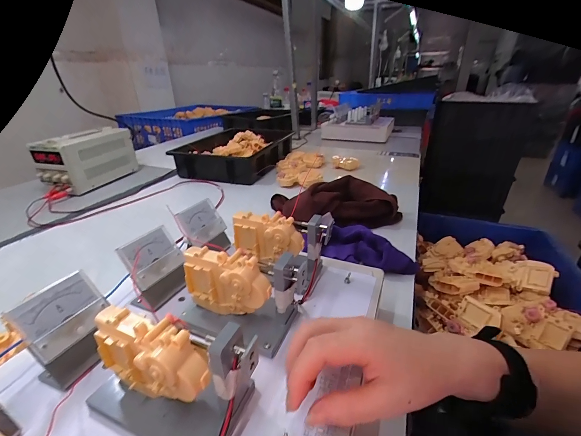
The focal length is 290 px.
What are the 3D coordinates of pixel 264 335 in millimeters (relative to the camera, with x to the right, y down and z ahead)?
(-27, 121, 297)

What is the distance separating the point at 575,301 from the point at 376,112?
4.869 ft

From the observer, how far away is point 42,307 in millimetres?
251

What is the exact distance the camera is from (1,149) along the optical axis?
0.982 metres

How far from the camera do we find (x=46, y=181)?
33.24 inches

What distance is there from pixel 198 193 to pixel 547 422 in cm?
82.3

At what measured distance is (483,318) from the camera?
0.485 m

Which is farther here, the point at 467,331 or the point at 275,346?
the point at 467,331

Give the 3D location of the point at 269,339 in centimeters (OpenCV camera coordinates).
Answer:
(-2.1, 12.4, 29.4)

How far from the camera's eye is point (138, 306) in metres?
0.344

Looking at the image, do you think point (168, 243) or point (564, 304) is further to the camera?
point (564, 304)

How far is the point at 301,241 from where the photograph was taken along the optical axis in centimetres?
36.2

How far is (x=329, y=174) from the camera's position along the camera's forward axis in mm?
1072

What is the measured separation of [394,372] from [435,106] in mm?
2463

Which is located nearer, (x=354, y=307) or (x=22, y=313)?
(x=22, y=313)

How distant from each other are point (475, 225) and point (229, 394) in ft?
2.831

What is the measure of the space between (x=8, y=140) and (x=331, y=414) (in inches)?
51.51

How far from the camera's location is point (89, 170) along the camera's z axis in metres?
0.882

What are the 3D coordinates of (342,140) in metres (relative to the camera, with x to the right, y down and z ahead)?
(0.275, -0.407, 1.519)

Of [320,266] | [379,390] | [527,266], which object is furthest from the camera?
[527,266]

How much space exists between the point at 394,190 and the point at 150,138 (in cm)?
156.2

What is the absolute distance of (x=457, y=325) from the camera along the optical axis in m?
0.510

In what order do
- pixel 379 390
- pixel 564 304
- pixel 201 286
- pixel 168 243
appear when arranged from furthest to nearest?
pixel 564 304 > pixel 168 243 > pixel 201 286 > pixel 379 390
